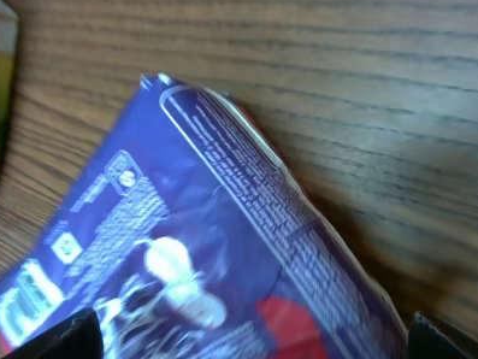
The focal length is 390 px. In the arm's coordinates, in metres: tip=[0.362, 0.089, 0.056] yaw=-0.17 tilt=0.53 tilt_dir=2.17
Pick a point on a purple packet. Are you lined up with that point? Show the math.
Purple packet: pixel (189, 245)
Going straight down, the gripper lands at: (260, 323)
Gap right in the picture: about -0.020 m
Gap up in the picture: about 0.018 m
Picture right, in the arm's axes = (cos(yaw), sin(yaw)) = (cos(-0.17), sin(-0.17)) = (0.986, -0.169)
Picture up, in the arm's axes = (-sin(yaw), cos(yaw)) = (0.169, 0.986)
Move = gap right * picture right + gap up * picture up = -0.020 * (0.986, -0.169) + 0.018 * (0.169, 0.986) = (-0.017, 0.021) m
Target = tip + move = (0.362, 0.089) + (-0.017, 0.021) = (0.345, 0.110) m
Length of the move = sqrt((-0.017)^2 + 0.021^2) = 0.027 m
Lined up (within 0.02 m)? 0.027 >= 0.02, so no
